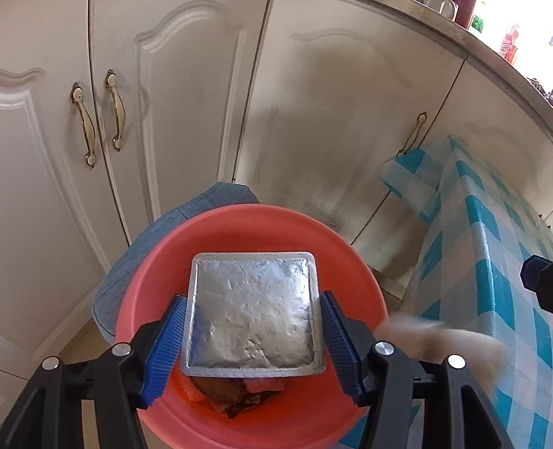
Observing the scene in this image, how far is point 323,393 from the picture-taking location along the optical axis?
0.747 feet

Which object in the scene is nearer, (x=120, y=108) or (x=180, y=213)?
(x=180, y=213)

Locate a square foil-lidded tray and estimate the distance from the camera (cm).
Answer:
[253, 313], 11.3 cm

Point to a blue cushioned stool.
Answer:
[148, 242]

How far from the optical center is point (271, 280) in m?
0.123

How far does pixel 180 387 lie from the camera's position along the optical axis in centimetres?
27.5

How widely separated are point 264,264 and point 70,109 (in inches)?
12.18

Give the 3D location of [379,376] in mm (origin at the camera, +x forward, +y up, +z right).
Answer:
(67, -47, 33)

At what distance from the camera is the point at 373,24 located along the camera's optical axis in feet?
1.234

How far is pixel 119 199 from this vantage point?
1.317ft

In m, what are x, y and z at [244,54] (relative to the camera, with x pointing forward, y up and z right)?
(0.489, 0.379, -0.063)

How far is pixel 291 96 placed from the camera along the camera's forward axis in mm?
565

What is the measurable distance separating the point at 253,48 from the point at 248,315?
0.591 metres

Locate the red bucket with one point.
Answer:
(172, 413)

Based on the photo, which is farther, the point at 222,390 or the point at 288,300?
the point at 222,390

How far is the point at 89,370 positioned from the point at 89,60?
335 millimetres

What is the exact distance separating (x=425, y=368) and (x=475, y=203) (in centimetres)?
25.5

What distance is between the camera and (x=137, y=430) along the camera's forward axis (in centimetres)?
4.0

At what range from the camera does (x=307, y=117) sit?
583mm

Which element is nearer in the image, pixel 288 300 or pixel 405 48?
pixel 288 300
